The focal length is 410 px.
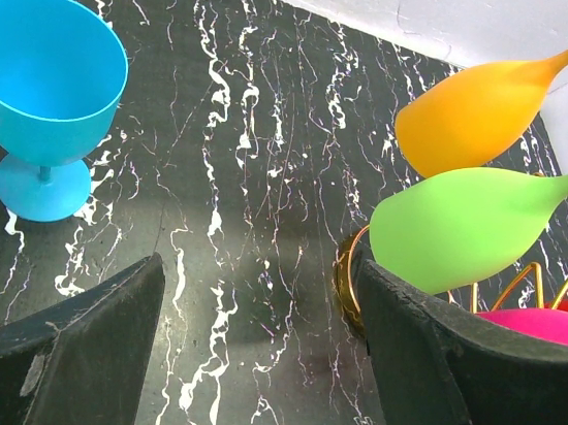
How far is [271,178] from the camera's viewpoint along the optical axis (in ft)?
1.51

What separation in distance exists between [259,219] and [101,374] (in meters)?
0.34

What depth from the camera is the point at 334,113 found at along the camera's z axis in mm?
553

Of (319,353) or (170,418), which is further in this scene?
(319,353)

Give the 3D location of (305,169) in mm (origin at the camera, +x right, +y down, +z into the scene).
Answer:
(25, -51, 491)

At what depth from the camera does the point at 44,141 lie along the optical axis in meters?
0.22

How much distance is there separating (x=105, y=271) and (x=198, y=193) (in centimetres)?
12.0

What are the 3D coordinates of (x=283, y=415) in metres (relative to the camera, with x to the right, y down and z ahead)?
(-0.001, 0.187, 0.370)

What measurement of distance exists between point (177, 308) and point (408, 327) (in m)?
0.29

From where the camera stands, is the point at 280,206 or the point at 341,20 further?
the point at 341,20

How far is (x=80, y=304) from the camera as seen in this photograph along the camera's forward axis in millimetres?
95

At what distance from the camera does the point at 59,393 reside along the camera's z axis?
0.07 meters

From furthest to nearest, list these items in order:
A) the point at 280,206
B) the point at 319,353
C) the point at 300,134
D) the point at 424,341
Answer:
the point at 300,134 → the point at 280,206 → the point at 319,353 → the point at 424,341

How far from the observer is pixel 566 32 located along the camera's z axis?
75.0 centimetres

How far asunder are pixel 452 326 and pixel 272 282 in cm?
33.7

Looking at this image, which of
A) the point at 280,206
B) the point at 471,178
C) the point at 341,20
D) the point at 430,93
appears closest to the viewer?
the point at 471,178

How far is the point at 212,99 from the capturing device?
461mm

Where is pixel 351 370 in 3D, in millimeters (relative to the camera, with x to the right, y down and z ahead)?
(70, 165, 421)

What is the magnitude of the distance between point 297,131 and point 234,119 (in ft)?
0.28

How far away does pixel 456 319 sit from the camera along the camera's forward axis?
0.293 ft

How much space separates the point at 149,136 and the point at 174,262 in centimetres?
13.3

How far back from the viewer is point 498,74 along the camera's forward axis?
1.011 feet

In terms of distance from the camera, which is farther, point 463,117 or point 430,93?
point 430,93
